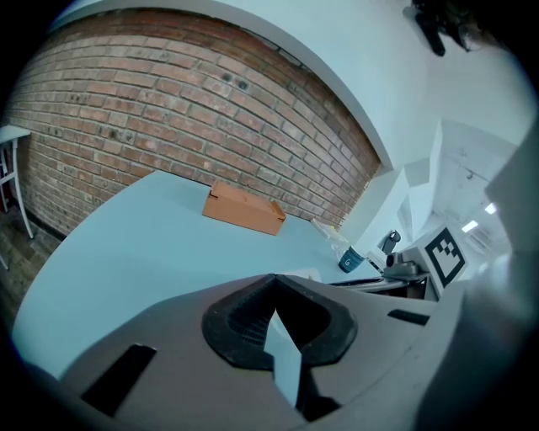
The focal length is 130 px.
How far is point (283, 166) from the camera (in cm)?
57.5
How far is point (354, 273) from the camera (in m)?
0.454
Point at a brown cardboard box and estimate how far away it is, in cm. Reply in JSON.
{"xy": [229, 204], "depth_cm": 32.4}
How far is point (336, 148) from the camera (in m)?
0.611
